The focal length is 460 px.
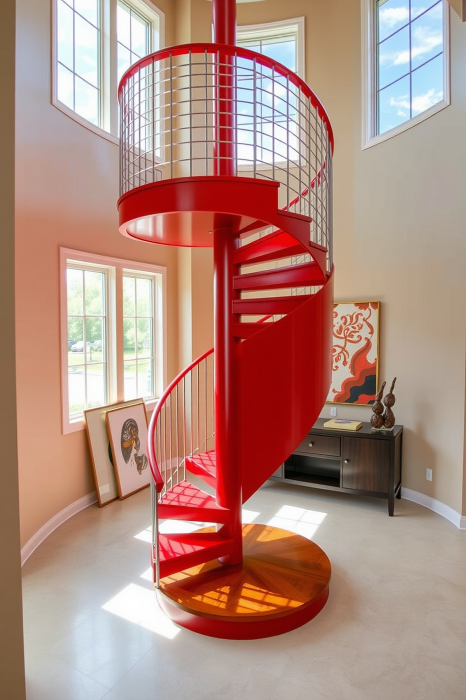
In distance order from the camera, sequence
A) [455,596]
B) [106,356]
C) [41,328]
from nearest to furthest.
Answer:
[455,596] → [41,328] → [106,356]

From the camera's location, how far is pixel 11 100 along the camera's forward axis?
1.65m

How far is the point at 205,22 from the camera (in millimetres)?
5184

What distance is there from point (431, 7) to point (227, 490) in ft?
14.8

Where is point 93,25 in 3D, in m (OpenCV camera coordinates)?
(-1.33, -3.08, 4.34)

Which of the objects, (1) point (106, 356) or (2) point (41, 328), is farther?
(1) point (106, 356)

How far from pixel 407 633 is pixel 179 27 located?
619 centimetres

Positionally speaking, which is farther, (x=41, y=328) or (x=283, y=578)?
(x=41, y=328)

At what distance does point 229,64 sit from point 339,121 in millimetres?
2714

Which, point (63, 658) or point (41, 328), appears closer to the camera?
point (63, 658)

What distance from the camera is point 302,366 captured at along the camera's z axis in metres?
2.77

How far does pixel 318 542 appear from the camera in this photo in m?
3.61

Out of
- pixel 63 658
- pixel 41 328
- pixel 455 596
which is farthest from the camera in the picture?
pixel 41 328

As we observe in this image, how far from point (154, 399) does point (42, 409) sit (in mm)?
1672

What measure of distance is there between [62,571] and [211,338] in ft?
9.74

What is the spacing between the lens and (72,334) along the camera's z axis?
13.7 ft

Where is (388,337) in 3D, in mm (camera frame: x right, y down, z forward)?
(1566, -130, 4602)

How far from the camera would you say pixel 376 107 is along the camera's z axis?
184 inches

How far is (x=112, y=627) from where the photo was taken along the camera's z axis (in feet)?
8.55

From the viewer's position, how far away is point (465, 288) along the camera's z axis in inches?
151

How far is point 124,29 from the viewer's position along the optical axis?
4777 mm

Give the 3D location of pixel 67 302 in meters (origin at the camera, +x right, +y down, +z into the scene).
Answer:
(-1.48, -0.43, 4.10)

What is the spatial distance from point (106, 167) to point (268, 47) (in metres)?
2.52
